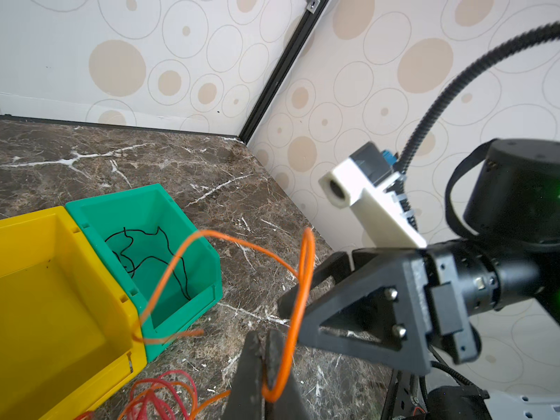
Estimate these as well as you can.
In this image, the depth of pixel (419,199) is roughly 0.611 m.
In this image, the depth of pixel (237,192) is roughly 0.581 m.
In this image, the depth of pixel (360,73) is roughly 0.632 m.
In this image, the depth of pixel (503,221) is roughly 0.177 m.
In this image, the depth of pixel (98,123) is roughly 0.478 m.
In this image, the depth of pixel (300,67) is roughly 0.714 m.
